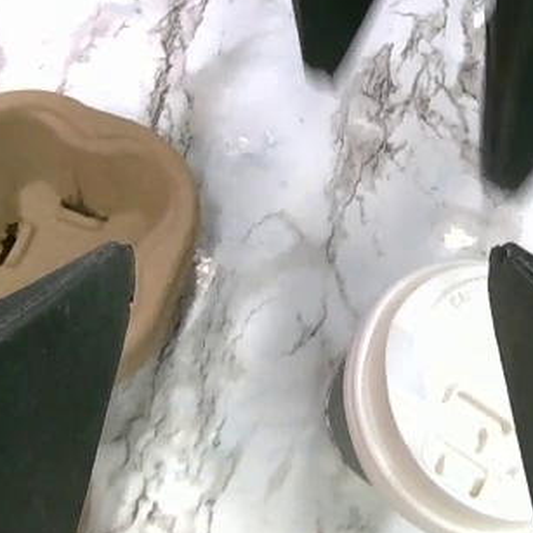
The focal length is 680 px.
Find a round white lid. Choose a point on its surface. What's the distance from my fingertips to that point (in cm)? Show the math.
Where the fingertips would meet: pixel (308, 261), depth ≈ 14.9 cm
Round white lid: pixel (447, 388), depth ≈ 20.6 cm
Ahead = object depth - fingertip depth = 20.6 - 14.9 = 5.7 cm
Right of the fingertips ≈ 3.9 cm
Down from the fingertips ≈ 4.6 cm
Straight-line distance = sqrt(ahead^2 + right^2 + down^2) = sqrt(5.7^2 + 3.9^2 + 4.6^2) = 8.3 cm
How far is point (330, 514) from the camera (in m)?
0.298
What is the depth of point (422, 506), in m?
0.195
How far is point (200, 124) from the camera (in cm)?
35.3
